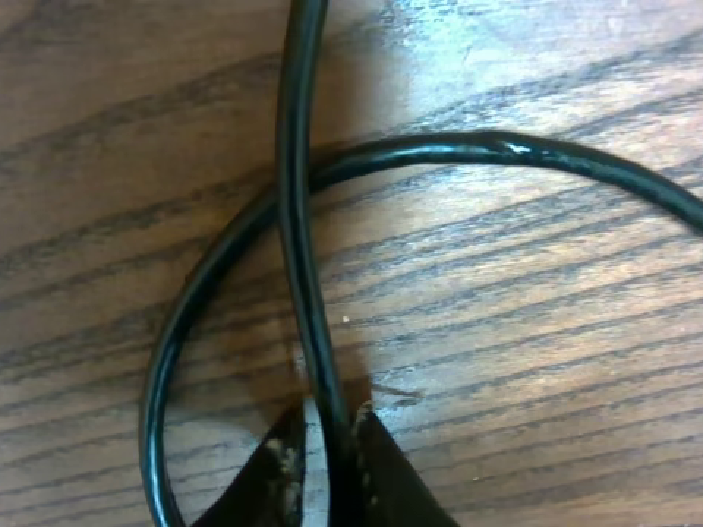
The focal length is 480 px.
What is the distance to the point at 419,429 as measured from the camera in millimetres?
99

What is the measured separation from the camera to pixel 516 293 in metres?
0.09

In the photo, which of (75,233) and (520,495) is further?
(520,495)

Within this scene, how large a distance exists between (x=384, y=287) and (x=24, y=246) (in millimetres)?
61

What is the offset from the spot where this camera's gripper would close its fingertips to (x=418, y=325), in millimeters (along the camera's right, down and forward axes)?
(17, -22, -5)

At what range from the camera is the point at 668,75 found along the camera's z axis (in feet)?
0.25

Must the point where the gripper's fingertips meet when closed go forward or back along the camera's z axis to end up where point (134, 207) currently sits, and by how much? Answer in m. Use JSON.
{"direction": "back", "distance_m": 0.019}

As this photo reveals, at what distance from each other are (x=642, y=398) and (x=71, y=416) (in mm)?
117

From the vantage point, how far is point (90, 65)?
6.7cm

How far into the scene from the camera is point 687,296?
93 mm

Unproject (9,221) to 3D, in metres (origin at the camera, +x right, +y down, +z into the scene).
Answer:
(-0.055, -0.007, 0.075)

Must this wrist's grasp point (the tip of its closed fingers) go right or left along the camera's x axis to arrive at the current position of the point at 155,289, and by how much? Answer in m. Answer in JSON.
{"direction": "left", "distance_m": 0.029}

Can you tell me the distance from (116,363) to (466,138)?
0.241ft

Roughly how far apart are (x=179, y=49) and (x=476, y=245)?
5.7cm

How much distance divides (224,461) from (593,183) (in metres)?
0.09

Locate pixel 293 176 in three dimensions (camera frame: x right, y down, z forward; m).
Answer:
(-0.009, -0.014, 0.074)

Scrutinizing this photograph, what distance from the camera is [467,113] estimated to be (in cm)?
7.6

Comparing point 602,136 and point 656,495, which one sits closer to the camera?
point 602,136

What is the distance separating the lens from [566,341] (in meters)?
0.10

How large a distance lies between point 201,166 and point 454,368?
60 mm

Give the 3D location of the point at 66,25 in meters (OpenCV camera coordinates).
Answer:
(-0.040, -0.034, 0.065)

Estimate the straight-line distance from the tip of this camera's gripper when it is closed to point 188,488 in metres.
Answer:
0.03

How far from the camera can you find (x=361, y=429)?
0.271ft

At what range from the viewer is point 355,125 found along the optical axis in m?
0.07
